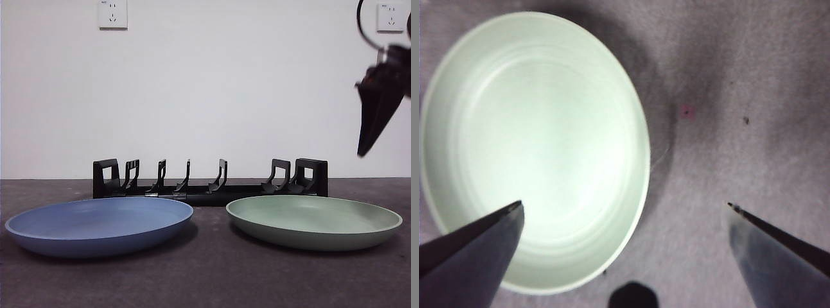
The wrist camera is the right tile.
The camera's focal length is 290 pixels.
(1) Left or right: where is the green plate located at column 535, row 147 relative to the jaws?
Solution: Left.
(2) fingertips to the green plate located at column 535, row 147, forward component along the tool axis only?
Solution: Roughly 0.107m.
